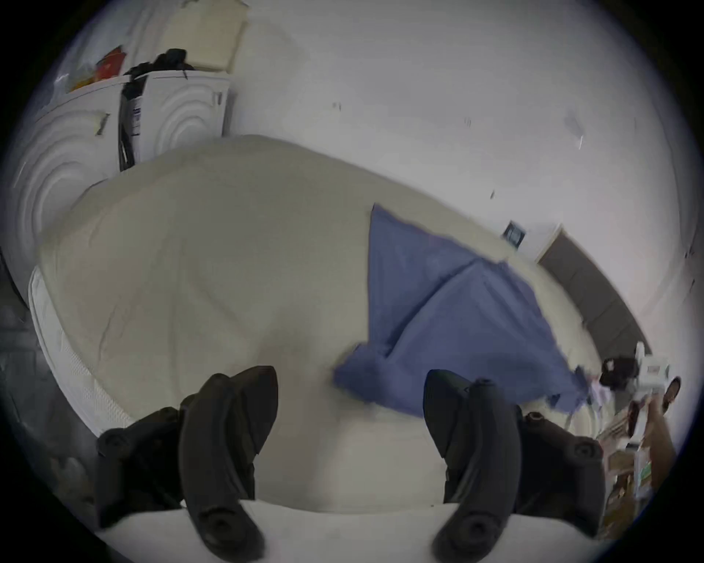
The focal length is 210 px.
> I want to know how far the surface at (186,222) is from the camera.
23.9 cm
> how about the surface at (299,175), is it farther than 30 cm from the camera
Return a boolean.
true
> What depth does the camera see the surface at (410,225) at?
46.6 cm
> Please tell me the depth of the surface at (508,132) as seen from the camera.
70.0 cm
